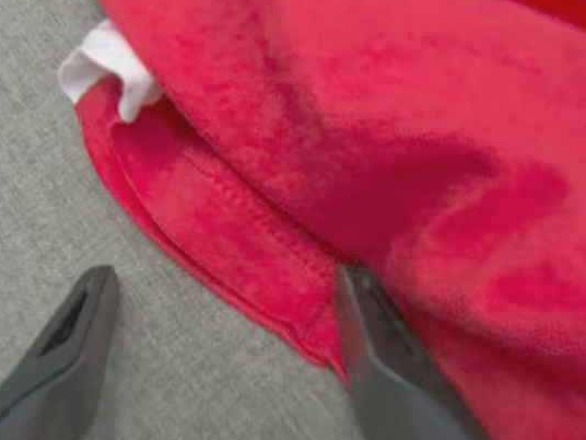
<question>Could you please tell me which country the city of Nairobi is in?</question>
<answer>Nairobi is in Kenya.</answer>
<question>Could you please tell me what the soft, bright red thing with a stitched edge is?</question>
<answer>It is a piece of red fabric, possibly a garment, with a line of stitching near its edge.</answer>
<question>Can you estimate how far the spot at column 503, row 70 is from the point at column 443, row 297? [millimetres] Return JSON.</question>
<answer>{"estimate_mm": 38}</answer>
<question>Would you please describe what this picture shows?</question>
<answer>A crumpled red cloth with a small bit of white material at its upper left lies on a grey woven surface, with two dark gripper fingers reaching in from the bottom.</answer>
